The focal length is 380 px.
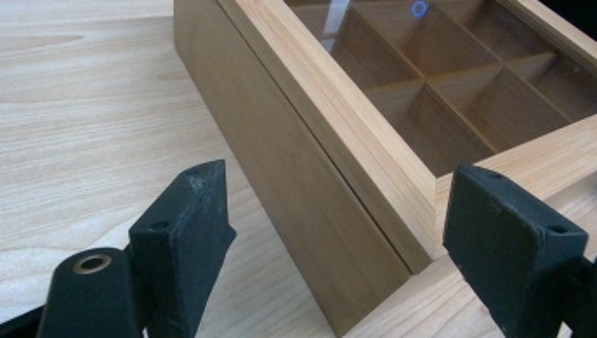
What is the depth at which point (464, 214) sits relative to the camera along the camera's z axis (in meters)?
0.089

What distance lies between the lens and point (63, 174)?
195mm

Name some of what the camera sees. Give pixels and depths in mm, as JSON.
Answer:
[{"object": "box", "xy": [301, 169], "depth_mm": 161}]

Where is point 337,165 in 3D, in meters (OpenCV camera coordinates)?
(0.013, -0.001, 0.129)

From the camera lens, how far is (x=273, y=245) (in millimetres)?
195

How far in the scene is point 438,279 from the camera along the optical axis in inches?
7.64

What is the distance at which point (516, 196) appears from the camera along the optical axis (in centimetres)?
7.8

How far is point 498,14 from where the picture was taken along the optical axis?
26.5 centimetres

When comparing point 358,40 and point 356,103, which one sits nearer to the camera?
point 356,103

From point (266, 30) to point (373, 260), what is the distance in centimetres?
10.2

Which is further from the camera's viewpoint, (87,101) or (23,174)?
(87,101)

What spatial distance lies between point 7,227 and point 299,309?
139 mm

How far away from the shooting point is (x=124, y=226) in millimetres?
184

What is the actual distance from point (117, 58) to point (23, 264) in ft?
0.490

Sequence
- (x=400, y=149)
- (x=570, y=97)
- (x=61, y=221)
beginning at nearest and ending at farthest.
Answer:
(x=400, y=149)
(x=61, y=221)
(x=570, y=97)

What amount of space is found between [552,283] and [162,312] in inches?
2.93

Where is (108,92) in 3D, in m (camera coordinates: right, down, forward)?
(-0.118, -0.047, 0.236)

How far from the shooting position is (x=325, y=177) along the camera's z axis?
146 millimetres
